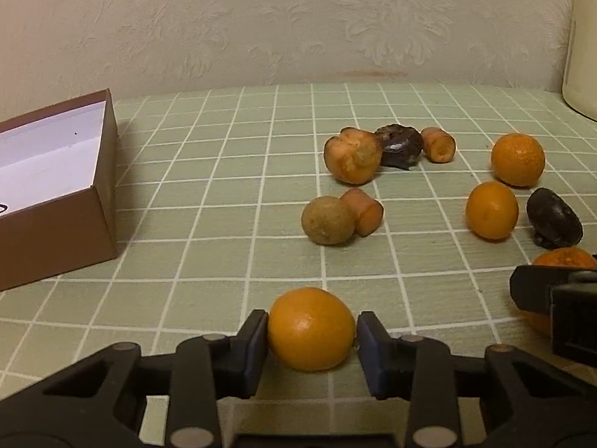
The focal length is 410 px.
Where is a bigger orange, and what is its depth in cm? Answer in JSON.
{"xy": [311, 330], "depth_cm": 13.5}
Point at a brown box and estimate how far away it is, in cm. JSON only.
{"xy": [49, 208], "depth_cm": 17.7}
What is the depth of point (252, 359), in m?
0.110
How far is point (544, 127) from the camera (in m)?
0.356
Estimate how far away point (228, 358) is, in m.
0.105
